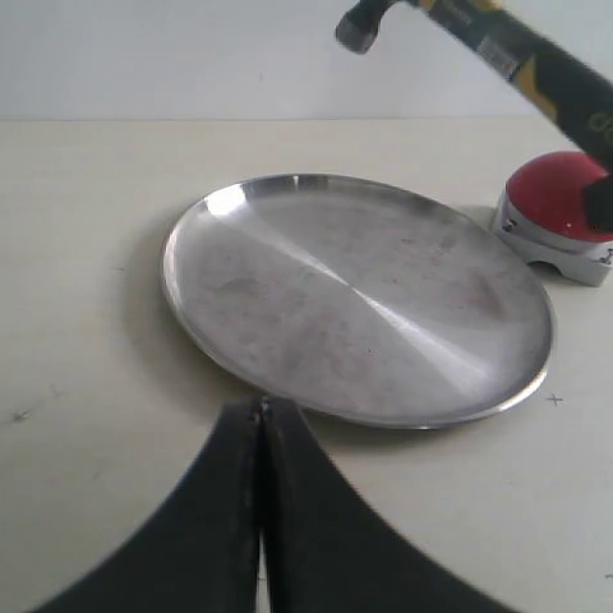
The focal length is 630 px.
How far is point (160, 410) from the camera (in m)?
0.329
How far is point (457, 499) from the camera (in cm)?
30.8
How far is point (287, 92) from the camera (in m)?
0.624
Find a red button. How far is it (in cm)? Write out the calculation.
Location: (544, 190)
Opposite edges: (548, 153), (571, 237)
Size in the image = sqrt((571 - 548)^2 + (237 - 153)^2) = 87 px
Physical size ≈ 6.7 cm
Distance = focal length * physical size / size in the image = 630 * 6.7 / 87 = 48.5 cm
